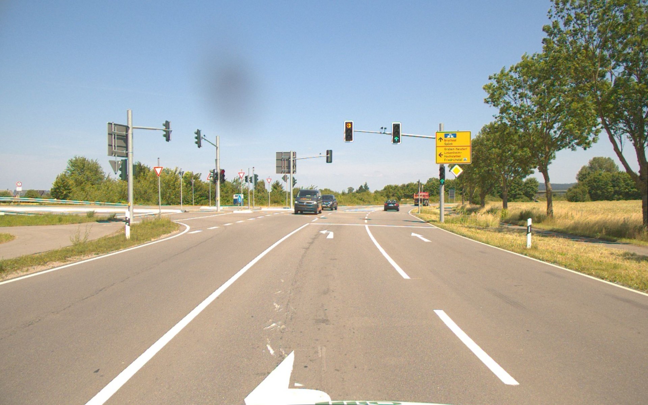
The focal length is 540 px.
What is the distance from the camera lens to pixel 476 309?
7.67 metres

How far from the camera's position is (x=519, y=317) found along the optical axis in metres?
7.21

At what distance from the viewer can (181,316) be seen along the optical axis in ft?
22.9

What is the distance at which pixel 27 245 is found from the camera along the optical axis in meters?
19.4

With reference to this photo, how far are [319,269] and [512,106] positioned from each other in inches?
1261

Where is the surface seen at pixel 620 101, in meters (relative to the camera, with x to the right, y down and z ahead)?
(12.90, -4.15, 24.18)

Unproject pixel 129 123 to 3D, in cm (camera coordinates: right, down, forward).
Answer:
(-1137, -412, 3093)

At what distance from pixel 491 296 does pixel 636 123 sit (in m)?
20.6

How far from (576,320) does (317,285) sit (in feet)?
13.5

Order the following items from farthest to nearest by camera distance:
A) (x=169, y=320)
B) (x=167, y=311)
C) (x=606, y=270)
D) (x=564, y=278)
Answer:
(x=606, y=270)
(x=564, y=278)
(x=167, y=311)
(x=169, y=320)

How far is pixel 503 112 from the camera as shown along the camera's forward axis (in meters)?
43.2

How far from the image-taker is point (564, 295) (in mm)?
8969

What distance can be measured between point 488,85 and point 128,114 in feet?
90.1

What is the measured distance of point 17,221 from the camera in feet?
110

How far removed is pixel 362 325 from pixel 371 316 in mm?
503

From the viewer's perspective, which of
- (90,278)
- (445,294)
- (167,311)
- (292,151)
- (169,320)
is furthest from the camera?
(292,151)

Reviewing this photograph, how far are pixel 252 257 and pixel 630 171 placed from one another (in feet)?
68.9

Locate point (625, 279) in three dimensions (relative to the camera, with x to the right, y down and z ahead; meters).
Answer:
(5.91, 1.54, 10.88)

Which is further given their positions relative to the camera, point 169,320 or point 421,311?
point 421,311

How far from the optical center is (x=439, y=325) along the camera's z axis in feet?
21.6

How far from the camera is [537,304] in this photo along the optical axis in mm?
8101

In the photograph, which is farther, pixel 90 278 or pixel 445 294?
pixel 90 278
